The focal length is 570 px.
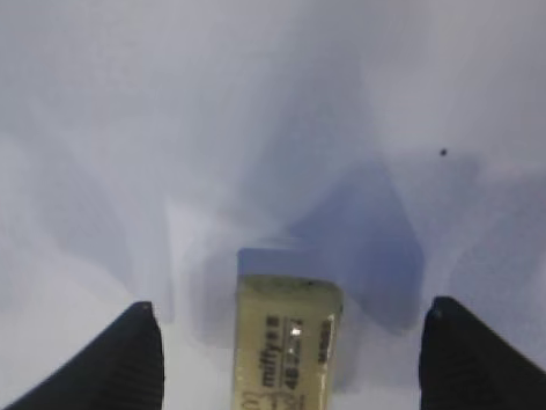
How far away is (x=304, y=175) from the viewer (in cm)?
11.5

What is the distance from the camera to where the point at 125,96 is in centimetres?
11.3

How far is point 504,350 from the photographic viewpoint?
9.3 centimetres

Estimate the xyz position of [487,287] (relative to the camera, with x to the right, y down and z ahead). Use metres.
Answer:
(0.046, 0.018, 0.120)

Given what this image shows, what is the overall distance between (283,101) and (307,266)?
3.7cm

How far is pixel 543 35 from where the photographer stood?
9.8cm

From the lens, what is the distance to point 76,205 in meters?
0.12

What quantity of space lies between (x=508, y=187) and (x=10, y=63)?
100 mm

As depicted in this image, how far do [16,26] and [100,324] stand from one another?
0.224ft

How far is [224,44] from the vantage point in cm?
10.6

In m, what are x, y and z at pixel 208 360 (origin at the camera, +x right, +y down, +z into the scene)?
(-0.015, 0.037, 0.137)

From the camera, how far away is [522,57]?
100 millimetres

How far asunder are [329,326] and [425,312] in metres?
0.02

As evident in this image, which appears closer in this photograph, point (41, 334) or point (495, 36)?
point (495, 36)

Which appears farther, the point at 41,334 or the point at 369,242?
the point at 41,334

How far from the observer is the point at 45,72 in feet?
0.37

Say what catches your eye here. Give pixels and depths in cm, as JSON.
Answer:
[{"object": "pale yellow eraser", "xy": [285, 349], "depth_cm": 11.9}]

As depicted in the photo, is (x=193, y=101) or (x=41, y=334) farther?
(x=41, y=334)
